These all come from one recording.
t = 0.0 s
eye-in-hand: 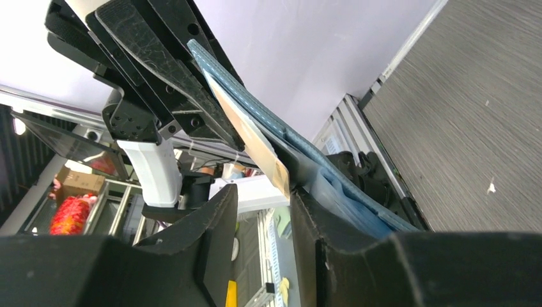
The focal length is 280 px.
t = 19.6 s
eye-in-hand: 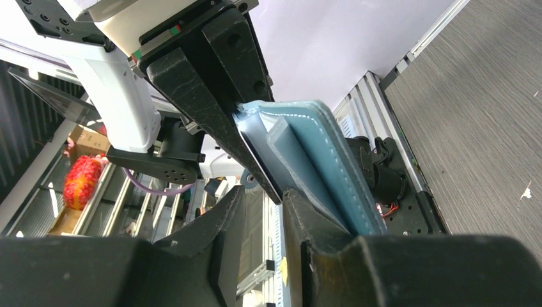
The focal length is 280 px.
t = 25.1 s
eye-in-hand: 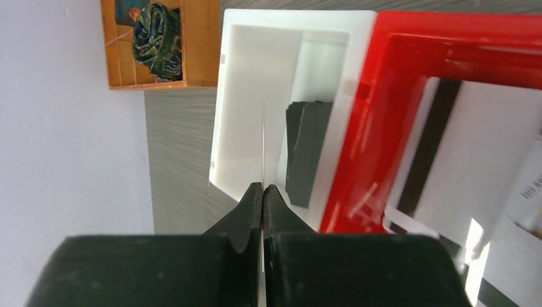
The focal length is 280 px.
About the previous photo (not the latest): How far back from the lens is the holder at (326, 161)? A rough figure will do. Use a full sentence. The distance from the camera to the holder at (326, 161) is 116 mm.
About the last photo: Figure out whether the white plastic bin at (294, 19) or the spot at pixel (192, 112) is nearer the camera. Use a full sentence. Looking at the spot at pixel (192, 112) and the white plastic bin at (294, 19), the camera sits closer to the white plastic bin at (294, 19).
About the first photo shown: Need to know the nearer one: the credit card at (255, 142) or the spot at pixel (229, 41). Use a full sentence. The nearer to the camera, of the credit card at (255, 142) and the spot at pixel (229, 41), is the credit card at (255, 142).
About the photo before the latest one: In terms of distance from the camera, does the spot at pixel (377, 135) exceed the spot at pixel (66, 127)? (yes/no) No.
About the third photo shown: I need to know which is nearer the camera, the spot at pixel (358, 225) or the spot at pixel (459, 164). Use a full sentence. Comparing how far the spot at pixel (358, 225) and the spot at pixel (459, 164) are from the camera, the nearer is the spot at pixel (459, 164).
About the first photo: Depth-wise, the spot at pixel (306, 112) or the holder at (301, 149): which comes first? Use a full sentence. Between the spot at pixel (306, 112) and the holder at (301, 149), the lens is nearest to the holder at (301, 149).
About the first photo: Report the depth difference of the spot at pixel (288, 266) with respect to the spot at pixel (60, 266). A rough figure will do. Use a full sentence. From the camera, the spot at pixel (288, 266) is more distant than the spot at pixel (60, 266) by 730 mm.
